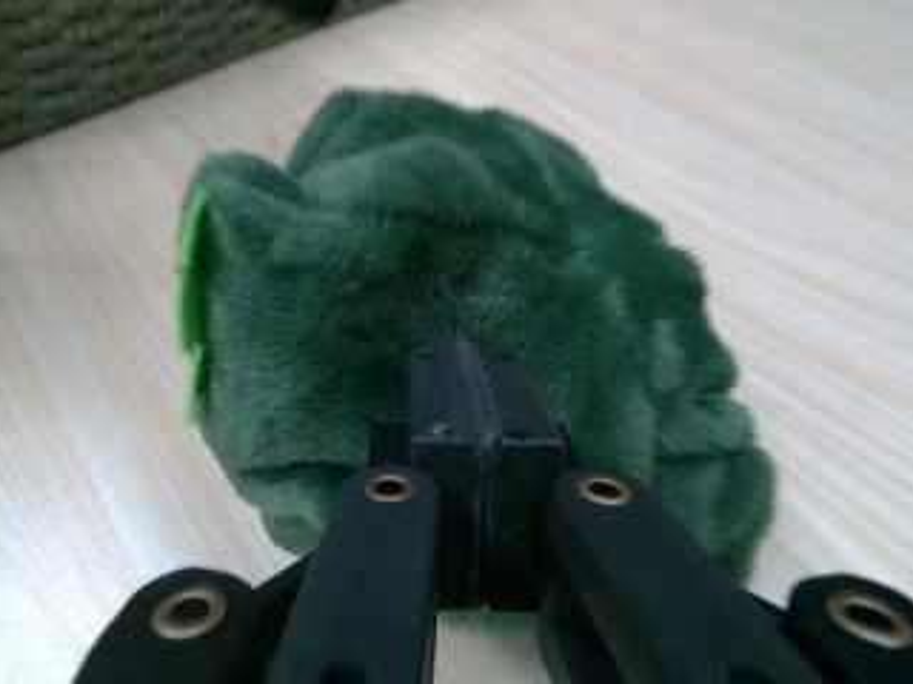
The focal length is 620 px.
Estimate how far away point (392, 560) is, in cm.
5.8
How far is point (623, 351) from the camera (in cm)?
10.1
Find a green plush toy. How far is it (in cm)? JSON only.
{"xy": [435, 226], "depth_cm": 10.2}
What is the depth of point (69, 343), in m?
0.226
